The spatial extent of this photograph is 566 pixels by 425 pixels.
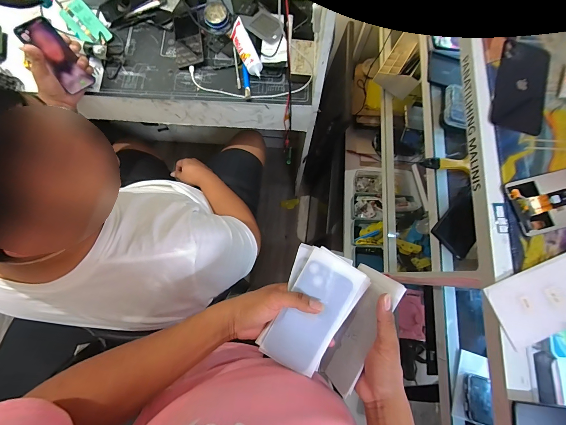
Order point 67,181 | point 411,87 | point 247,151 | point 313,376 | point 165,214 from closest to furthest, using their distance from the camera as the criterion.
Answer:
point 67,181 < point 313,376 < point 165,214 < point 411,87 < point 247,151

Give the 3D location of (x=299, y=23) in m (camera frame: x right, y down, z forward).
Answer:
(0.042, -0.494, 0.720)

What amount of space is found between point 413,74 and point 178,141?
112.3 centimetres

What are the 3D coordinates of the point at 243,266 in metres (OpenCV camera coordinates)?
(-0.083, 0.116, 0.576)

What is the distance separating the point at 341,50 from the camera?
3.100ft

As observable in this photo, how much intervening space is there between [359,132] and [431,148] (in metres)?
0.57

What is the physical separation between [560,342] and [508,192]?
0.33m

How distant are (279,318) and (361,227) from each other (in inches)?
30.70

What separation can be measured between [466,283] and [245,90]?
61.3 centimetres

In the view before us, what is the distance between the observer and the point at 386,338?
33.3 centimetres

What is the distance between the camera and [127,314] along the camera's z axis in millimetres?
437

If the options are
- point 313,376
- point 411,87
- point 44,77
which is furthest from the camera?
point 411,87

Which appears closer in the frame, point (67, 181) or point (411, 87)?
point (67, 181)

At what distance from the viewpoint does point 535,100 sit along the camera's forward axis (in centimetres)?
36.5

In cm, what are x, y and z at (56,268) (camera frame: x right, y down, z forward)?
(-32.7, 8.2, 39.0)

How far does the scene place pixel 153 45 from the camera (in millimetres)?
718

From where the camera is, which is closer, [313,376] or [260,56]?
[313,376]

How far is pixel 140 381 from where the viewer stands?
31.3cm

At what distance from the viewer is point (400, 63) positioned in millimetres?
810

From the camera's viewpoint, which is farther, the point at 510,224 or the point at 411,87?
the point at 411,87

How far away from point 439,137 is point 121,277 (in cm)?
64.2

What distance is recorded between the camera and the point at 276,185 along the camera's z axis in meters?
1.37

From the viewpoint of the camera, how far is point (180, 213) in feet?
1.60
